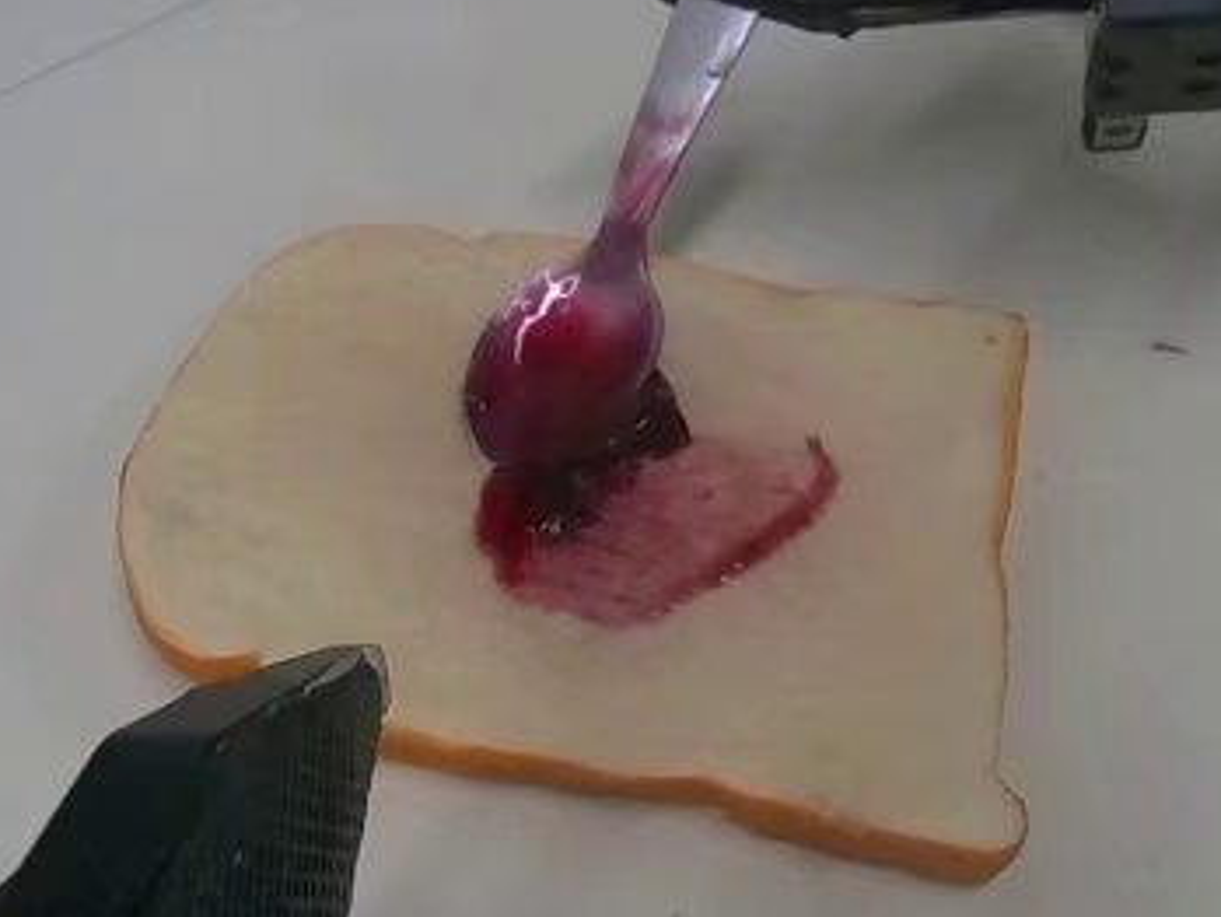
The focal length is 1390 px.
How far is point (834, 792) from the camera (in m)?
0.189
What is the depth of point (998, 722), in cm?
20.2
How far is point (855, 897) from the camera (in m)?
0.186
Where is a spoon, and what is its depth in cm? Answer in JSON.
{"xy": [565, 351], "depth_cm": 20.4}
